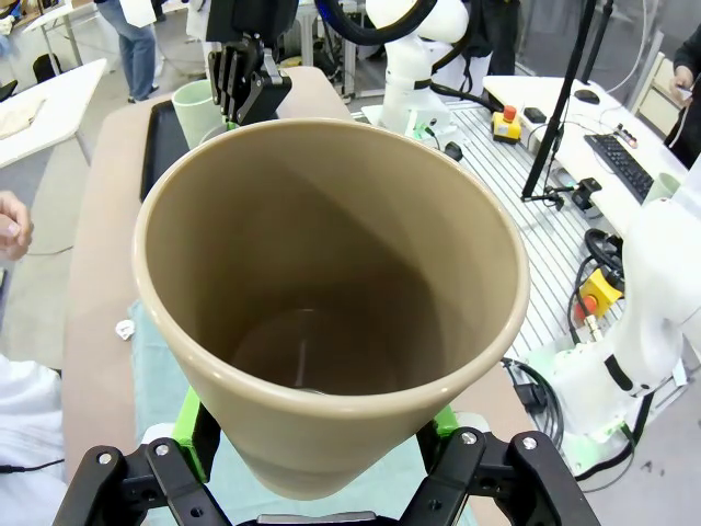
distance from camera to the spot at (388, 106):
97.4 cm
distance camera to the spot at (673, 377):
60.8 cm
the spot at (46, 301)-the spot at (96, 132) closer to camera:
The spot at (46, 301)
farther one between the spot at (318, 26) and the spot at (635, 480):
The spot at (318, 26)
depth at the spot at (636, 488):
103.9 cm
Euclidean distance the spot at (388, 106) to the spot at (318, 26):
172.7 cm
